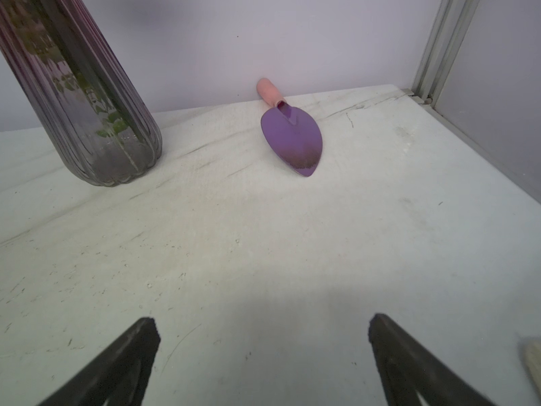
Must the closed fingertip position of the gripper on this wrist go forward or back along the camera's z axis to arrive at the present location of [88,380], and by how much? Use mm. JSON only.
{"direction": "back", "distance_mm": 33}

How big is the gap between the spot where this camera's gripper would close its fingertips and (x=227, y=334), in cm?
6.3

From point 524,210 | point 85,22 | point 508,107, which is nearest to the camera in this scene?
point 85,22

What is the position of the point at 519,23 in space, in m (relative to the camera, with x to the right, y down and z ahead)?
(0.283, -0.191, 0.269)

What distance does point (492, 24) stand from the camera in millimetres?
296

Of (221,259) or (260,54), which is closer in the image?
(221,259)

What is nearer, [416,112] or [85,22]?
[85,22]

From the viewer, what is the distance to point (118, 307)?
160 millimetres

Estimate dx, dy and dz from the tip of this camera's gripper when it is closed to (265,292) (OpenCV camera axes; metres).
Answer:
(0.000, 0.010, 0.067)

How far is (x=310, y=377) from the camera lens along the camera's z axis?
131mm

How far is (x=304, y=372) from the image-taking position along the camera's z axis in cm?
13.3

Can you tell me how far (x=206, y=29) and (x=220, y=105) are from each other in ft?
0.31

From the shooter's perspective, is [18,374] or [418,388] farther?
[18,374]

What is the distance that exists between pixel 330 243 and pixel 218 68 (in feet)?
1.00

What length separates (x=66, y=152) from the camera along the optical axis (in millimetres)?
214

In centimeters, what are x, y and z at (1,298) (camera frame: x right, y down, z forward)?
(-20.6, 6.8, 16.6)

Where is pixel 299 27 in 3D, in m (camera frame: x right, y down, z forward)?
(0.041, -0.237, 0.327)

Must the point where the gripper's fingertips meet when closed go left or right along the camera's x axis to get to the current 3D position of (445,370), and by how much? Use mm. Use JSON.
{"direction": "right", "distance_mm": 53}

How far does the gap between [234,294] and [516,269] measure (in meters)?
0.20

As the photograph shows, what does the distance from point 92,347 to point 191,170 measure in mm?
168

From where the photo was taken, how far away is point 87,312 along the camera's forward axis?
0.16 metres

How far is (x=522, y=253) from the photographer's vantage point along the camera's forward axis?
6.91 inches

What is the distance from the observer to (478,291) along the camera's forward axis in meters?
0.16

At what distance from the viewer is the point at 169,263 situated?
0.593 ft

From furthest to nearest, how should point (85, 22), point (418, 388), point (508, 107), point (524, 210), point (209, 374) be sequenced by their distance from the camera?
point (508, 107) > point (524, 210) > point (85, 22) > point (209, 374) > point (418, 388)

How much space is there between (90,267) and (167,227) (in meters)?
0.07

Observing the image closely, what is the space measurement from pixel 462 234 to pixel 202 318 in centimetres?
20.7
